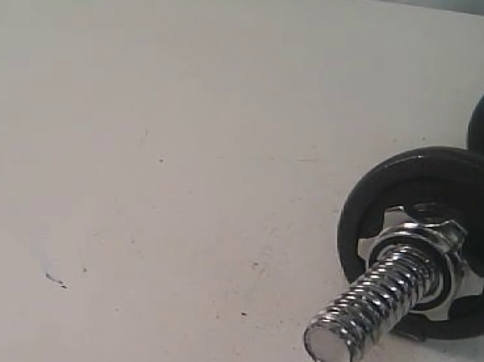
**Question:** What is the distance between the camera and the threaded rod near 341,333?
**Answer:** roughly 21.3 centimeters

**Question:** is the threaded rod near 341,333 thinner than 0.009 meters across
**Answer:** nope

